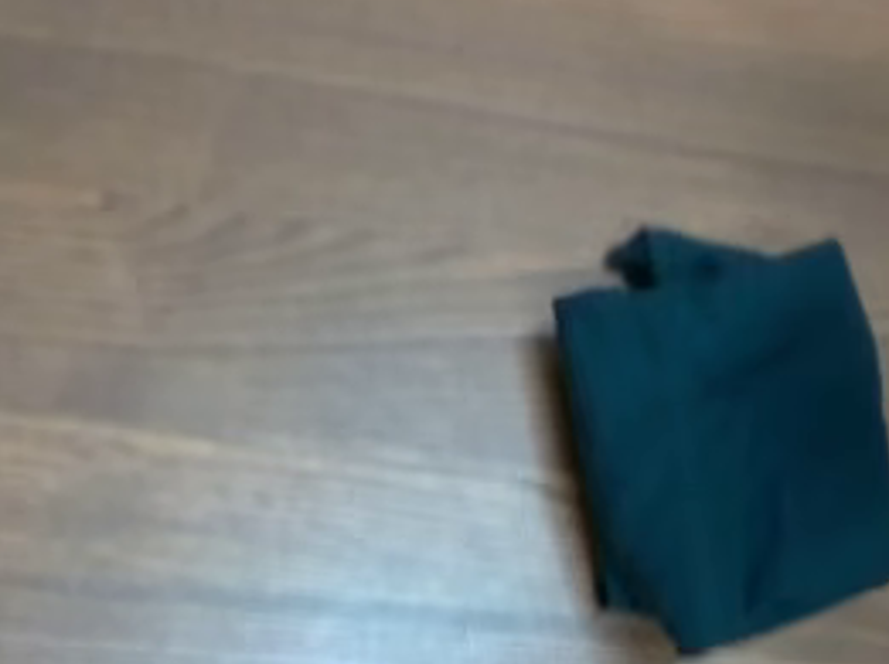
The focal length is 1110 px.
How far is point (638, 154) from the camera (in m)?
0.637
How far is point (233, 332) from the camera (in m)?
0.537
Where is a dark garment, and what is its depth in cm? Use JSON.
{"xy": [716, 355], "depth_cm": 53.9}
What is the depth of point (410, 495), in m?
0.527
